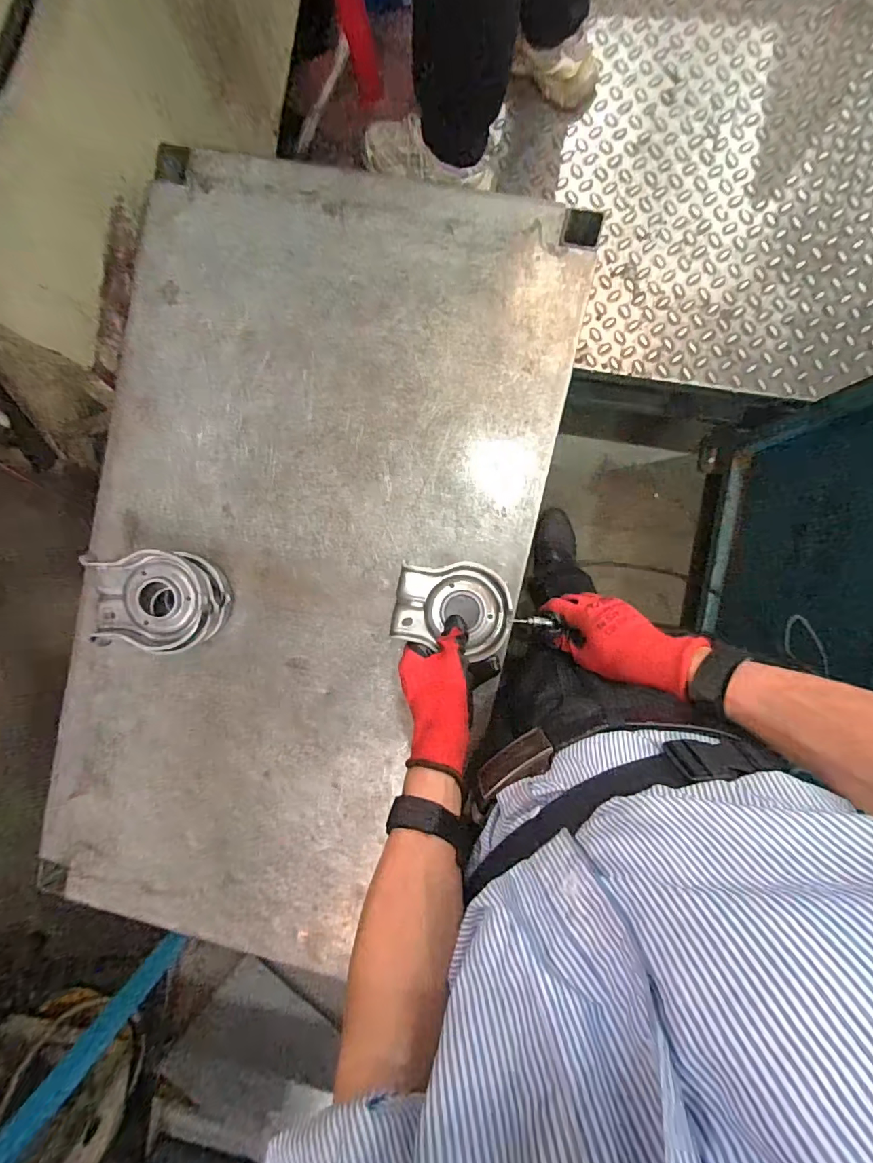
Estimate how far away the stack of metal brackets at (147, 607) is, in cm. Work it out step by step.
Edges: (96, 601), (233, 601)
Real size ≈ 15.4 cm
Size in pixels = 233 - 96 = 137 px
Focal length ≈ 470 px
Distance from the camera = focal length · real size / size in pixels = 470 · 15.4 / 137 = 52.8 cm
